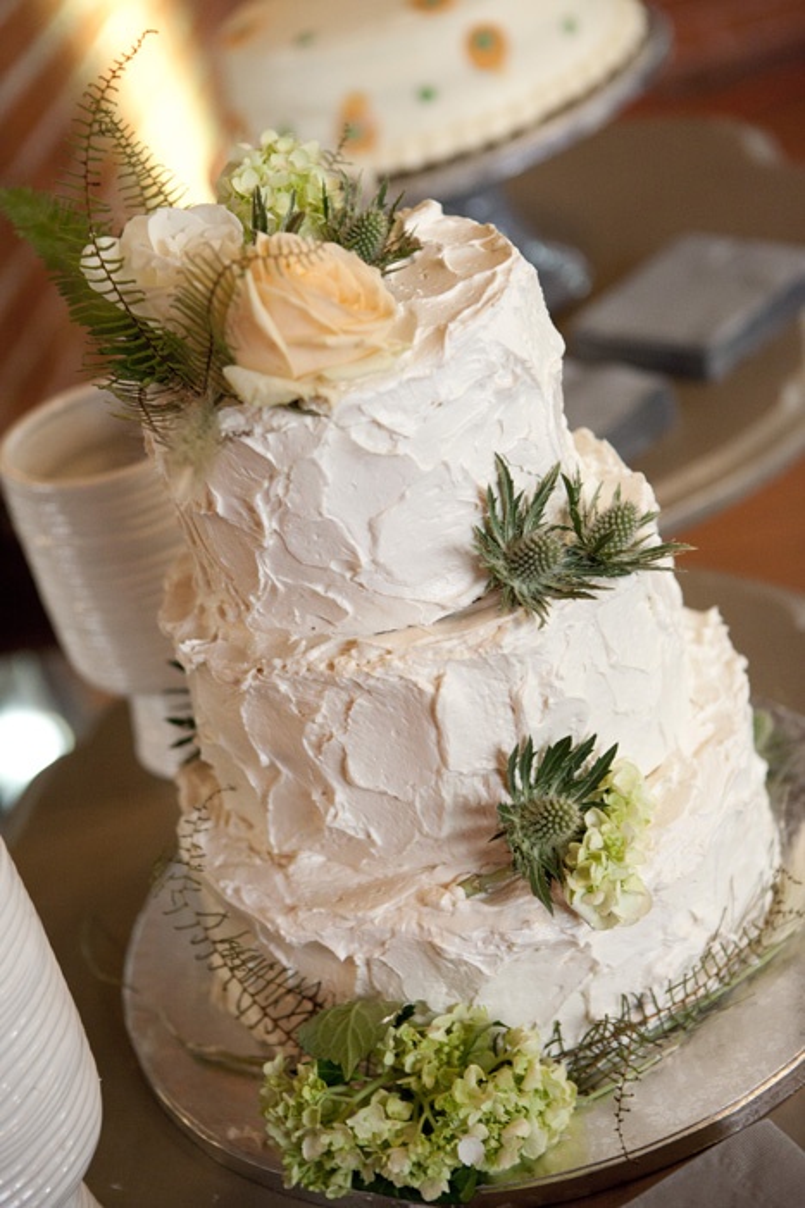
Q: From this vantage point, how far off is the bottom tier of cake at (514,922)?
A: approx. 984 millimetres
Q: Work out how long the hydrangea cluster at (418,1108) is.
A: approx. 124 millimetres
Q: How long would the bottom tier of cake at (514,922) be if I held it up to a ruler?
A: approx. 242 millimetres
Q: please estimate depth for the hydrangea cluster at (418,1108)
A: approx. 966 millimetres
